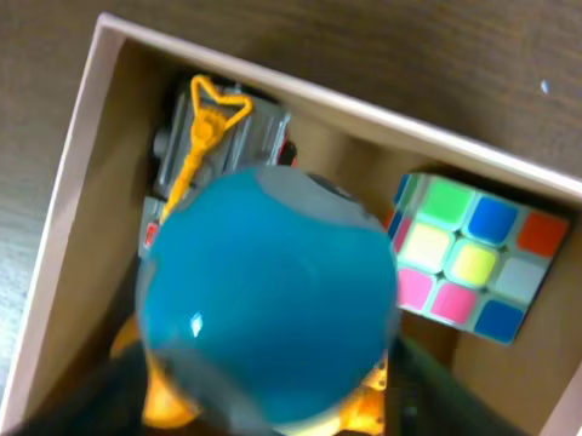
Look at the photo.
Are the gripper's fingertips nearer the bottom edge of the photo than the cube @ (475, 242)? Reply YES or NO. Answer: YES.
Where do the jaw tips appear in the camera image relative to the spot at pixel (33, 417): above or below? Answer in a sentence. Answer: In the camera image, the jaw tips are above the spot at pixel (33, 417).
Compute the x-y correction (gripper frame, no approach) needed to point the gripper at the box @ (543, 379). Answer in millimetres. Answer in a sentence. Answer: It's 101 millimeters to the right and 39 millimeters down.
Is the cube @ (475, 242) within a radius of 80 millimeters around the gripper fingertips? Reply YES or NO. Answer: NO
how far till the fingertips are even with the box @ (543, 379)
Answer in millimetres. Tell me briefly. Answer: Approx. 31 millimeters.
